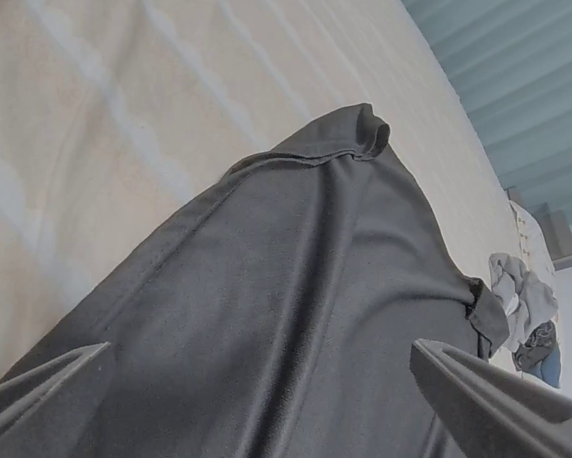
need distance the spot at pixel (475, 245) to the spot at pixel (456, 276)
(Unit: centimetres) That's roughly 21.4 cm.
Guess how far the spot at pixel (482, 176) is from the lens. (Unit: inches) It's 36.4 in away.
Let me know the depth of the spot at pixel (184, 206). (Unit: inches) Roughly 6.4 in.
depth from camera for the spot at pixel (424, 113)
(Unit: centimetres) I'd say 59.0 cm.
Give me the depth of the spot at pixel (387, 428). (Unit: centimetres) Roughly 24.9 cm from the viewpoint.
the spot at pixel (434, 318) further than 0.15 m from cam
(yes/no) yes
